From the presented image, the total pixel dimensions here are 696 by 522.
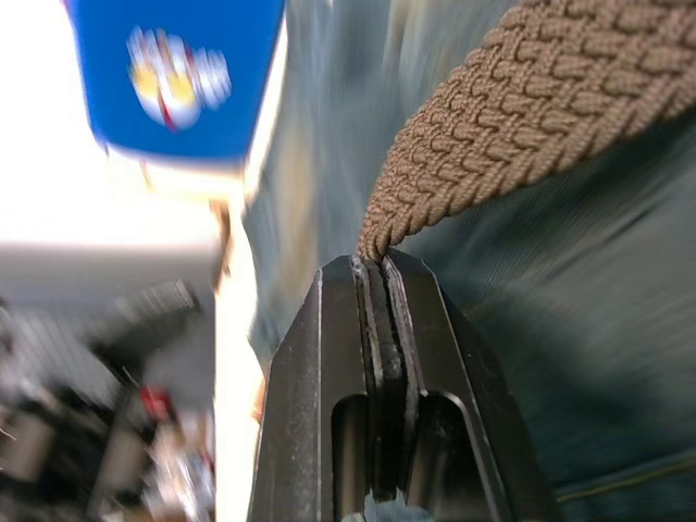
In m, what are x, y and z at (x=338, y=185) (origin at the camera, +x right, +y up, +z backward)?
(-0.004, 0.040, -0.241)

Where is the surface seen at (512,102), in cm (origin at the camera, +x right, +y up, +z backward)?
(2.6, 2.4, -6.7)

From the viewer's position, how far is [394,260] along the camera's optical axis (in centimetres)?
8.1

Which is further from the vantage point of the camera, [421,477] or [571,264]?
[571,264]

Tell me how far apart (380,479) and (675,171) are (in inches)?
2.57

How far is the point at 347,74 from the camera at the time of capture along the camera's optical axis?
0.235 m

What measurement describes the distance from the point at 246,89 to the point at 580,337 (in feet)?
1.668

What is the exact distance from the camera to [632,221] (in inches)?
2.82

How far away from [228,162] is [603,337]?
2.088 feet

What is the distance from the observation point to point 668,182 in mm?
66

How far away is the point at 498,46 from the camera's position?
0.070m

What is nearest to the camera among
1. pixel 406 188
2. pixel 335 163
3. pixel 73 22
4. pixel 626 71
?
pixel 626 71

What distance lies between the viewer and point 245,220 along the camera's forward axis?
0.573 meters

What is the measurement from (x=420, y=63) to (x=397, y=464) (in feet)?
0.463

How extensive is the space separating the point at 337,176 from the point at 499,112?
17.7cm

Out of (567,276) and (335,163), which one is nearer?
(567,276)

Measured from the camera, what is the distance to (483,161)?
70 millimetres

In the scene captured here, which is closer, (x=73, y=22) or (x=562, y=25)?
(x=562, y=25)

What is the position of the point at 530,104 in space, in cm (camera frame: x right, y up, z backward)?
(2.8, 2.3, -6.5)

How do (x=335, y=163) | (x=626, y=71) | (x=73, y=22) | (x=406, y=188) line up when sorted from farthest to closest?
(x=73, y=22), (x=335, y=163), (x=406, y=188), (x=626, y=71)

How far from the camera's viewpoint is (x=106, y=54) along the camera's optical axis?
0.451 metres

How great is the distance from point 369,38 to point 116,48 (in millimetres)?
368

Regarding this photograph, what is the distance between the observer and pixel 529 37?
6.6cm
